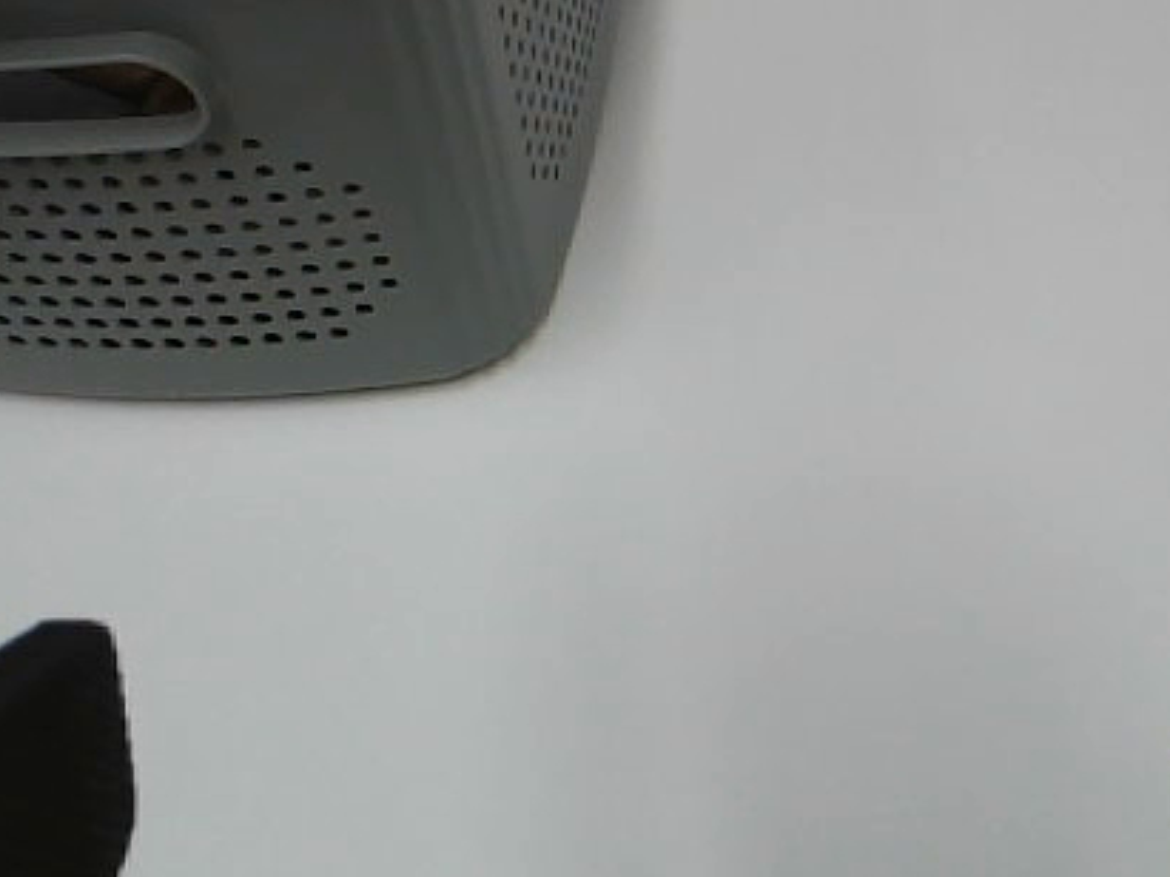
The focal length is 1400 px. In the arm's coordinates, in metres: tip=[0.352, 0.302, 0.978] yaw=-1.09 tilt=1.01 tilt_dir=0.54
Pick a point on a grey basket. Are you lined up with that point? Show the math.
Grey basket: pixel (271, 152)
Going straight down, the gripper lands: below the picture
Offset right in the picture ≈ -0.113 m
Offset up in the picture ≈ 0.217 m
Picture right, in the arm's axes = (cos(yaw), sin(yaw)) = (cos(-1.09), sin(-1.09)) = (0.462, -0.887)
Picture up, in the arm's axes = (-sin(yaw), cos(yaw)) = (0.887, 0.462)
Move = offset right * picture right + offset up * picture up = -0.113 * (0.462, -0.887) + 0.217 * (0.887, 0.462) = (0.140, 0.200) m
Goal = tip + move = (0.352, 0.302) + (0.140, 0.200) = (0.492, 0.502) m
Length of the move = sqrt(0.140^2 + 0.200^2) = 0.244 m
Lined up (within 0.02 m)? 0.244 >= 0.02, so no
